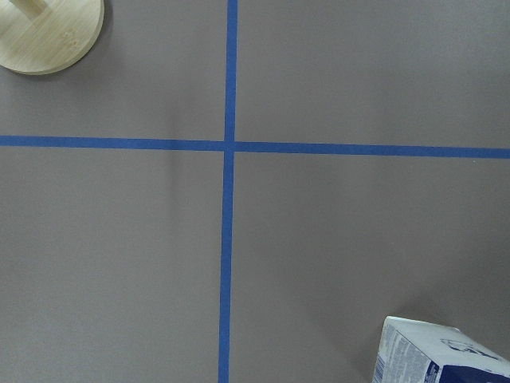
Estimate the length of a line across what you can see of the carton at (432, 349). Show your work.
Actual size ≈ 9.2 cm
Edge pixels: (378, 349), (488, 349)
Size in the image = 488 − 378 = 110 px
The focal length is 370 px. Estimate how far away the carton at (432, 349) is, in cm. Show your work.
Distance = focal length × actual size / size in the image = 370 × 9.2 / 110 = 30.9 cm
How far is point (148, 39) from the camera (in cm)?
36.8
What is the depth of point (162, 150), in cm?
36.5
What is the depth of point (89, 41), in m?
0.356
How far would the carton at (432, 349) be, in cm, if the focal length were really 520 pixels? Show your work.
Distance = focal length × actual size / size in the image = 520 × 9.2 / 110 = 43.5 cm
